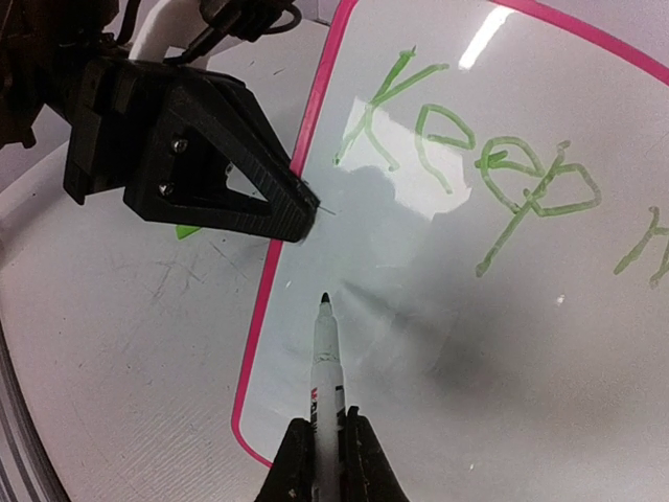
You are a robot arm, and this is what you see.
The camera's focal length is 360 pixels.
### Checking: how far is the white marker at (326,366) from my camera right now?
Around 10.4 cm.

### How far apart, point to point, are the white marker at (326,366) and the spot at (285,233)?
6.0 cm

### Please compare the spot at (223,136) and the spot at (602,92) and say which is nearer to the camera.
The spot at (602,92), I think.

